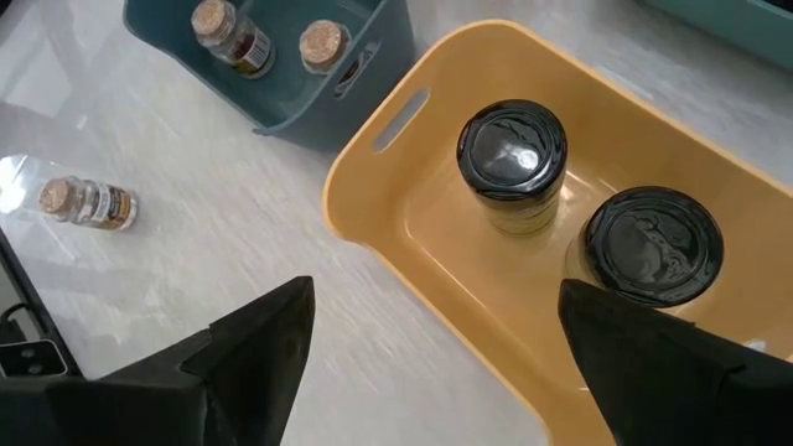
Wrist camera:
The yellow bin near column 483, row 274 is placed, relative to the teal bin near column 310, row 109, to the right in this shot.
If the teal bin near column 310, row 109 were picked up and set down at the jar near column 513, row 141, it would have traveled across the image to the right.
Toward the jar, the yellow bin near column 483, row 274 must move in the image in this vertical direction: up.
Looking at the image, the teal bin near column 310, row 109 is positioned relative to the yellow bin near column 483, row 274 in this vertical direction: up.
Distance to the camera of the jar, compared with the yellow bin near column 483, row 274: closer.
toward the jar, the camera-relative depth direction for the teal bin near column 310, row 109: closer
